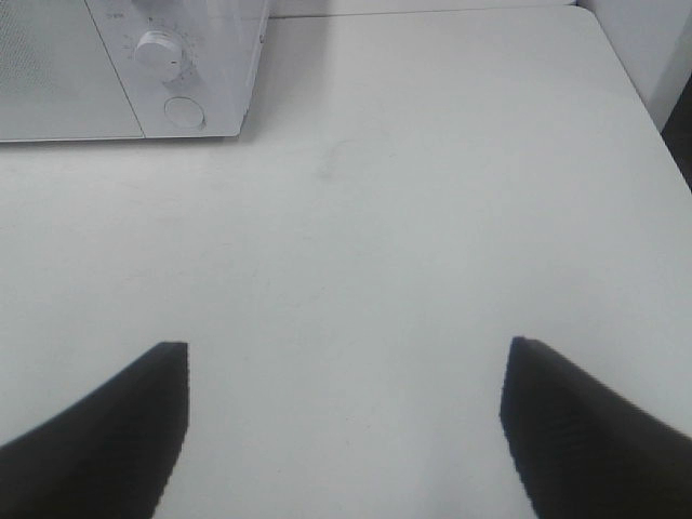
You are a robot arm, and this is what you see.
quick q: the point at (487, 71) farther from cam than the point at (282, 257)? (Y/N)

Y

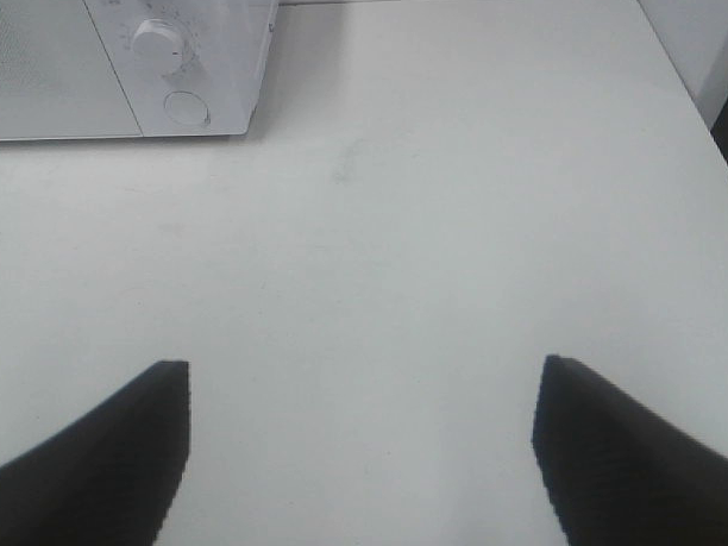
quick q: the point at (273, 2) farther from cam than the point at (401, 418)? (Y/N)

Y

